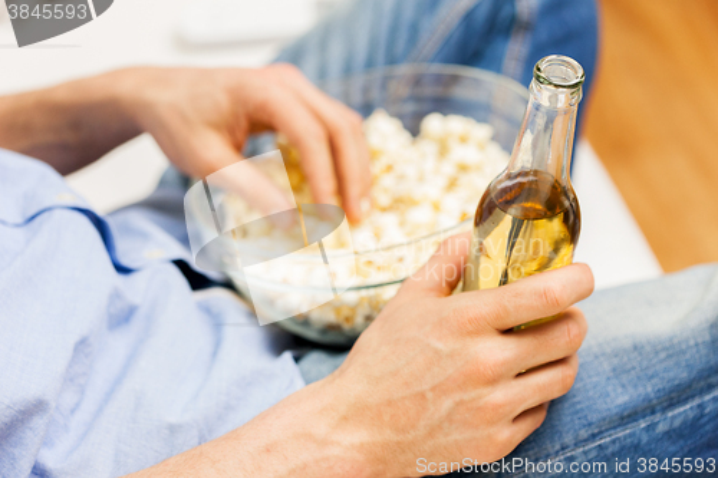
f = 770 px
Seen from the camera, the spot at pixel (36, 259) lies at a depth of 42.7 centimetres.
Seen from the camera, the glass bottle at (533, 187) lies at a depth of 36.7 centimetres.
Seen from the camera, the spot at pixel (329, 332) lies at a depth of 49.3 centimetres.
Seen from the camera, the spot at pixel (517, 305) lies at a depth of 35.9 centimetres.
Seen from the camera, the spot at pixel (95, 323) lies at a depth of 42.6 centimetres.
